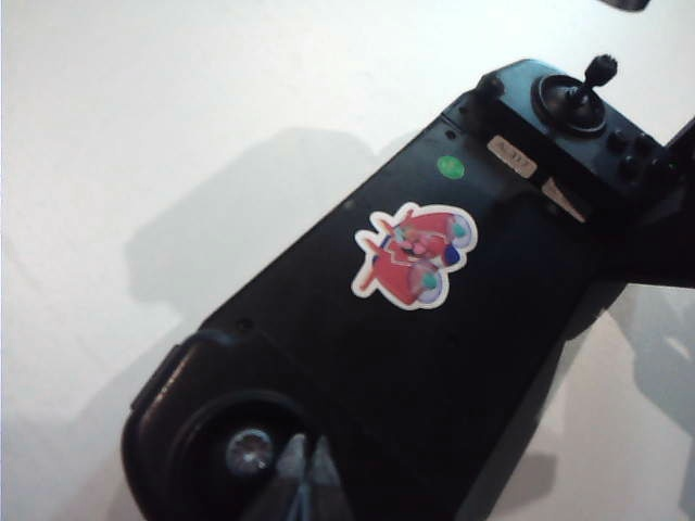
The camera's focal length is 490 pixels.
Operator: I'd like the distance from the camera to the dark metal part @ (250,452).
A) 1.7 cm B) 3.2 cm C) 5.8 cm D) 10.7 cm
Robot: D) 10.7 cm
